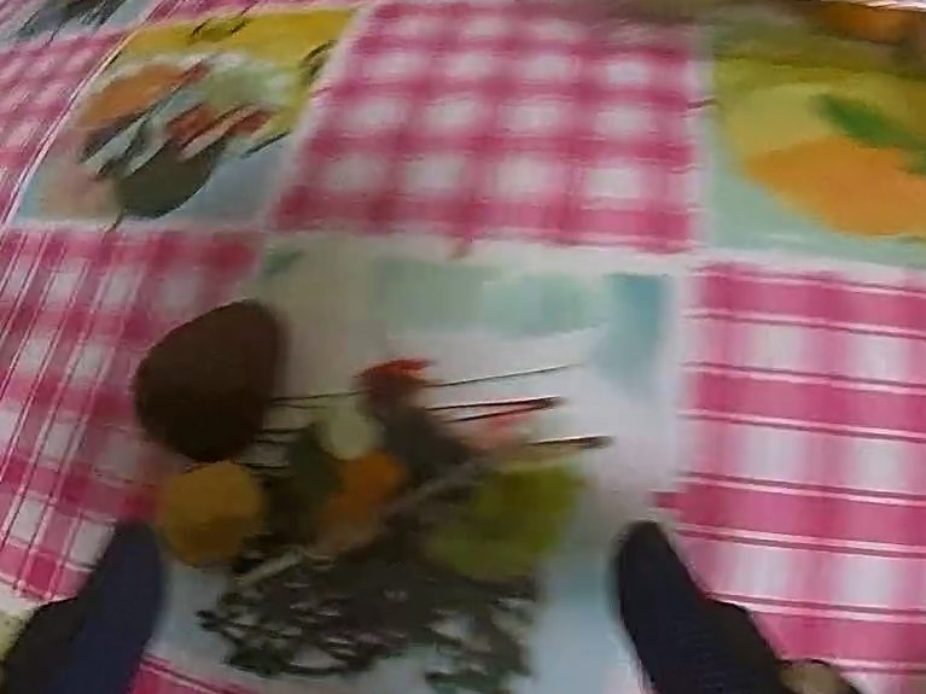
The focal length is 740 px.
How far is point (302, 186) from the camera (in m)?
0.23
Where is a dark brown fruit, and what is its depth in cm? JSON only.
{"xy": [213, 389], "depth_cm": 17.1}
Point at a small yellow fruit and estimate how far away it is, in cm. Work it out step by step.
Location: (213, 512)
Opposite edges: (174, 474), (243, 543)
Size in the image = √((243 - 174)² + (543 - 474)²) = 98 px
True size ≈ 2.3 cm
Depth = focal length · true size / size in the image = 740 · 2.3 / 98 = 17.4 cm
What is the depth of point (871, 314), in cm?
15.4
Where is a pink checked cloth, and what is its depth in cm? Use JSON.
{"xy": [871, 377], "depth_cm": 14.8}
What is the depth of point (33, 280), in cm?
24.6
